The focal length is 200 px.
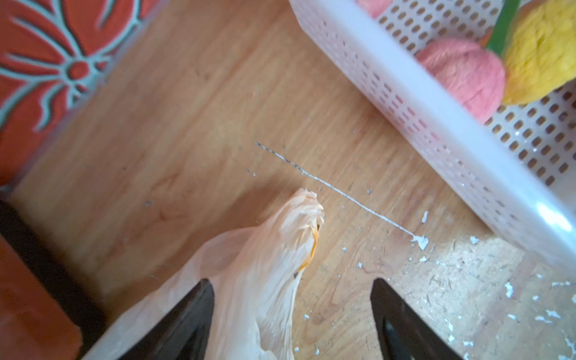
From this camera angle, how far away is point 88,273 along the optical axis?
201 millimetres

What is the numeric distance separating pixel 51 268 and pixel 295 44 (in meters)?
0.319

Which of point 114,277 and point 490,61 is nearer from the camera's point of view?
point 490,61

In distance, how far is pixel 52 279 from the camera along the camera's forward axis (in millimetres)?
185

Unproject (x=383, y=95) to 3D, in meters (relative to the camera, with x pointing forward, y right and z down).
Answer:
(0.155, 0.071, -0.056)

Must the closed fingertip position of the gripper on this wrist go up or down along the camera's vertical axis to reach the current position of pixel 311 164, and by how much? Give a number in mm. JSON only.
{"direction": "up", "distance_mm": 59}

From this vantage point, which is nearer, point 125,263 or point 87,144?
point 125,263

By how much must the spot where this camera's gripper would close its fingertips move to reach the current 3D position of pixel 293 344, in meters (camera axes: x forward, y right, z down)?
(0.082, 0.002, 0.090)

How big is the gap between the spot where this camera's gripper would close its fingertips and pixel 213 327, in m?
0.103

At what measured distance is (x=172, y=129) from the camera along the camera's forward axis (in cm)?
21.3

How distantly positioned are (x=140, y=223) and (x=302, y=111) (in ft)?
0.638

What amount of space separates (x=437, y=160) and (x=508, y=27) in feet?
0.273

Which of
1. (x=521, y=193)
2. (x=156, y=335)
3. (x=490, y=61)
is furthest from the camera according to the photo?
(x=490, y=61)

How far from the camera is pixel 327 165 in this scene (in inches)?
7.63

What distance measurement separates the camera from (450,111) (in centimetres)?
9.3

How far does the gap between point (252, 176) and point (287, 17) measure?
6.43 inches

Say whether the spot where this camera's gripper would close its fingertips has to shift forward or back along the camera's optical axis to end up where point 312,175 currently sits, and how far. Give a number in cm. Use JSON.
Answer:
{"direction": "forward", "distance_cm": 9.9}

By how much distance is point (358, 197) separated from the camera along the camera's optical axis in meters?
0.188

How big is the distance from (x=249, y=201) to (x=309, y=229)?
2.56 inches

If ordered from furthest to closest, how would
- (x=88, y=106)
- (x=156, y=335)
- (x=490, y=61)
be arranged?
1. (x=88, y=106)
2. (x=490, y=61)
3. (x=156, y=335)

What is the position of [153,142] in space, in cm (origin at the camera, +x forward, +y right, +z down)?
(21.3, -14.6, -3.1)

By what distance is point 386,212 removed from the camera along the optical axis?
18.4 centimetres

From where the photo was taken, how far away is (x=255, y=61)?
0.701 feet

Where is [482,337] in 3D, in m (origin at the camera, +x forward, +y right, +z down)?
(0.166, 0.157, 0.126)

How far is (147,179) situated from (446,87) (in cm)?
26.8

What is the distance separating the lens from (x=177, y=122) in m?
0.214

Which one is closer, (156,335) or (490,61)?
(156,335)
